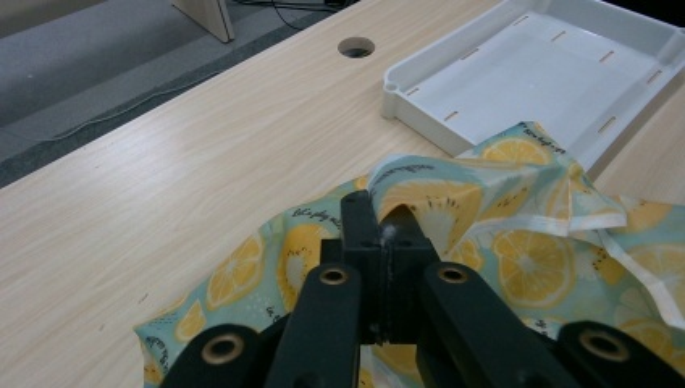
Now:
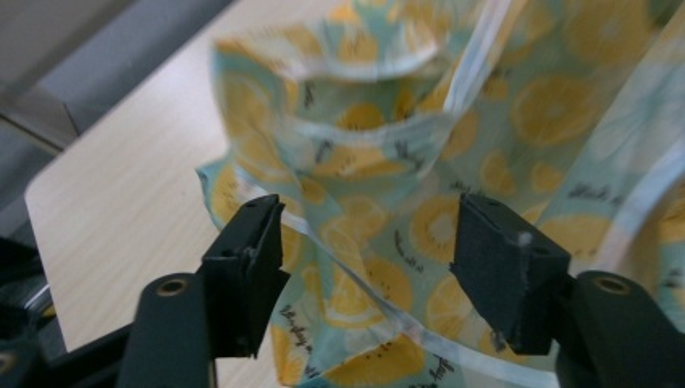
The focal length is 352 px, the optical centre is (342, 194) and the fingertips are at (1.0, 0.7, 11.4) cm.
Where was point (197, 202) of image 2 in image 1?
[118, 348]
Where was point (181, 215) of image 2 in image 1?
[92, 362]
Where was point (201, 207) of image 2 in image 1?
[122, 356]
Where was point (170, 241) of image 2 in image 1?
out of view
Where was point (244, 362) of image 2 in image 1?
out of view
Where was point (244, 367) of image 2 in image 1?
out of view
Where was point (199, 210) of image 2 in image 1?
[117, 361]
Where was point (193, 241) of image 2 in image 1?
out of view
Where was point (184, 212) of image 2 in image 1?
[98, 358]
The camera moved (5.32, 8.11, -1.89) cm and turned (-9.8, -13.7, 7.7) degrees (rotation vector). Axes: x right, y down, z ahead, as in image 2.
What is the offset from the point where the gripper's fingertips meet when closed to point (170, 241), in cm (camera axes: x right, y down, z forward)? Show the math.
Match in image 1: out of view, so can't triangulate
Depth ≈ 31.8 cm
Right of the camera ≈ -15.7 cm
Down from the camera ≈ 4.3 cm
From the fingertips = (right, down, depth) - fingertips = (-15.7, 4.3, 31.8) - (1.0, 0.7, 11.4) = (-16.7, 3.6, 20.4) cm
Between the fingers? no
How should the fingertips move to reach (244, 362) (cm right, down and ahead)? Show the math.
Match in image 1: out of view, so can't triangulate
Depth ≈ 24.7 cm
Right of the camera = (x - centre x) · depth / focal length = (244 - 342) · 24.7 / 352 = -6.9 cm
Down from the camera = (y - centre y) · depth / focal length = (362 - 194) · 24.7 / 352 = 11.8 cm
From the fingertips = (right, down, depth) - fingertips = (-6.9, 11.8, 24.7) - (1.0, 0.7, 11.4) = (-7.9, 11.1, 13.3) cm
Between the fingers? no
